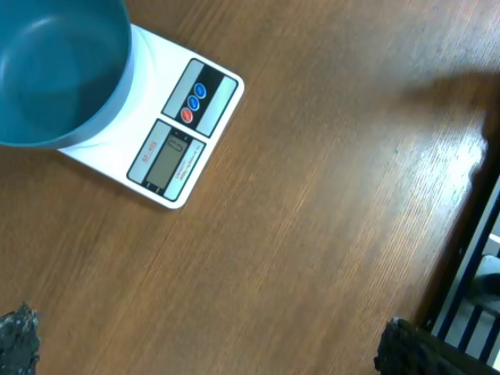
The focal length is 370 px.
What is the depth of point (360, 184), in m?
0.375
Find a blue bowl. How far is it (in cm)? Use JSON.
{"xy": [33, 63], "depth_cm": 36.3}
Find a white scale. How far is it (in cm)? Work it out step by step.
Position in the image: (149, 151)
Endpoints: (119, 182), (189, 51)
Apparent size = √((189 − 119)² + (182 − 51)²) = 149 px
Physical size ≈ 15.1 cm
Depth = focal length × physical size ÷ apparent size = 370 × 15.1 ÷ 149 = 37.5 cm
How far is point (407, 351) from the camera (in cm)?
8.7
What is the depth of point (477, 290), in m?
0.337
